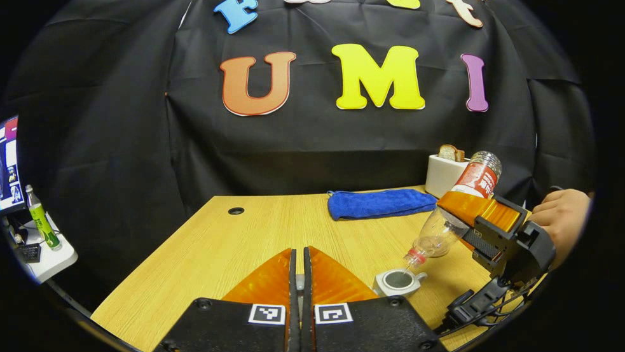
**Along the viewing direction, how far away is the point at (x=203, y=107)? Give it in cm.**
66.6 cm.

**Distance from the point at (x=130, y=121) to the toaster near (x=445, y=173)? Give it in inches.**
44.2 in.

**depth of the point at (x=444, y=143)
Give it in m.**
0.679 m.

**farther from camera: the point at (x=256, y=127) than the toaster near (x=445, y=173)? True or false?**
True.

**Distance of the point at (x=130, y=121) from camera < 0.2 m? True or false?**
False.

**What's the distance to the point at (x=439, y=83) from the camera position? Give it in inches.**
24.0 in.

